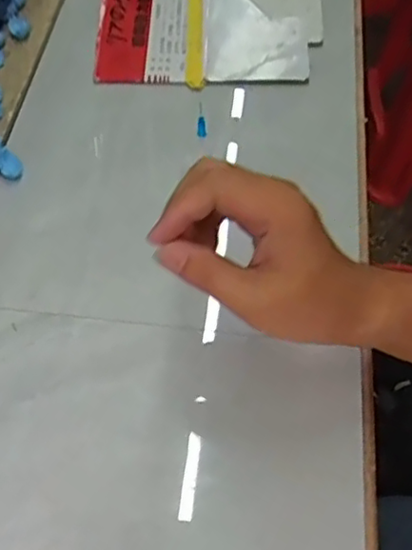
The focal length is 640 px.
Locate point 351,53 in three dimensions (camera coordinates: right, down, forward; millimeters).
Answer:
(136, -207, 627)

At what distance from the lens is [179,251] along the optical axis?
356mm

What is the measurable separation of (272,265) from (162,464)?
154 mm

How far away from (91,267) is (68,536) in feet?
0.672

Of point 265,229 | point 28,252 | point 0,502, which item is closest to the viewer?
point 265,229

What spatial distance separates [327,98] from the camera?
1.968ft

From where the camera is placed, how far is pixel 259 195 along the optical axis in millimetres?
339

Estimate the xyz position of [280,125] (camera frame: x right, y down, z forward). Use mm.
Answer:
(67, -135, 597)

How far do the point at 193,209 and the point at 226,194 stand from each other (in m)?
0.020

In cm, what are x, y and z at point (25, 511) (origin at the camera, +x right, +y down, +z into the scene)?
(-11.3, 14.7, 38.5)

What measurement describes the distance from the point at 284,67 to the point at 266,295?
13.67 inches

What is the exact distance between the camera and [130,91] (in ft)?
1.965

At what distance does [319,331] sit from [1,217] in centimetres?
28.6

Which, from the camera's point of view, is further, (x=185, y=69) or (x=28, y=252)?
(x=185, y=69)

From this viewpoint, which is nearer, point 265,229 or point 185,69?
point 265,229

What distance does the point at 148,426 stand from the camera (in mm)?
417

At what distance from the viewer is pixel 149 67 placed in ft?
2.046

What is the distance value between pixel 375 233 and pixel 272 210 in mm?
1142

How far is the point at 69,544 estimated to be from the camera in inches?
14.86

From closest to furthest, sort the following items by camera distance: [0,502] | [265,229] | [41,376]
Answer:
[265,229] < [0,502] < [41,376]

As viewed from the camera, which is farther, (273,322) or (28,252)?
(28,252)

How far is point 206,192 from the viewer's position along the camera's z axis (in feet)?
1.097

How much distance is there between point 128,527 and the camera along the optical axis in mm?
386
